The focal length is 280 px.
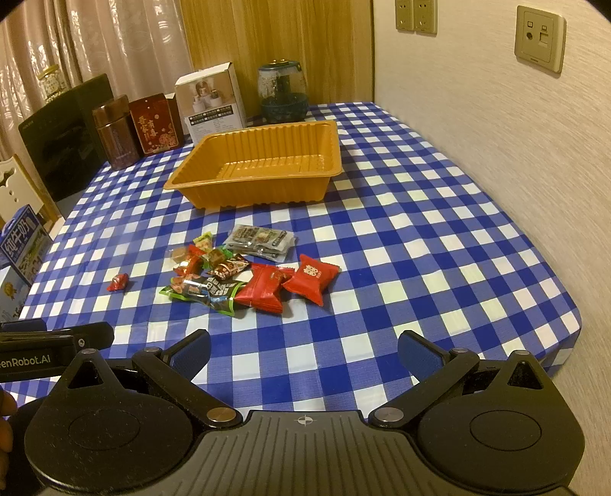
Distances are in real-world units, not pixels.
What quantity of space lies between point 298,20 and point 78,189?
38.16 inches

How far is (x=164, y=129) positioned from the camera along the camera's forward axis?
61.1 centimetres

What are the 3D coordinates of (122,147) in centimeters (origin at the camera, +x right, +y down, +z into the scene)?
(-48.2, -30.8, 59.4)

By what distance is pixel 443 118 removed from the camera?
47.1cm

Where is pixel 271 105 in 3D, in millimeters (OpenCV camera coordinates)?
(-84, -392, 627)

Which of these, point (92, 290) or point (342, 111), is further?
point (342, 111)

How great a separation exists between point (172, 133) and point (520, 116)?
0.749 meters

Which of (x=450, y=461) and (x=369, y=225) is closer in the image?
(x=450, y=461)

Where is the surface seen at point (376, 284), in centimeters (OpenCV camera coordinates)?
(8.0, 2.3, 31.4)

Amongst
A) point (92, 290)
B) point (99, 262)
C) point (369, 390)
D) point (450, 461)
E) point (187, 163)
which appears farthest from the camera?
point (187, 163)

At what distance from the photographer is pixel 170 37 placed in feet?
3.361

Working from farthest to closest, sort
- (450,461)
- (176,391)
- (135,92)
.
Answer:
(135,92), (176,391), (450,461)

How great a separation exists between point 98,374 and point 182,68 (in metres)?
1.690

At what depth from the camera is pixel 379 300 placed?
299mm

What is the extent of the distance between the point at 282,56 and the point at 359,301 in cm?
69.3

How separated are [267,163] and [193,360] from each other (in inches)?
19.42

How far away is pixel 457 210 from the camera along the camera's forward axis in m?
0.388

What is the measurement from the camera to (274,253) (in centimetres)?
35.2

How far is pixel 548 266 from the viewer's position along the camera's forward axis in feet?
0.961

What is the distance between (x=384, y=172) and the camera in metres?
0.474

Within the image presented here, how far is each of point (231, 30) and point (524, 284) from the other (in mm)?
826

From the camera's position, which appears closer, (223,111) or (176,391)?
(176,391)

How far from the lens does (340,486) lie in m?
0.038
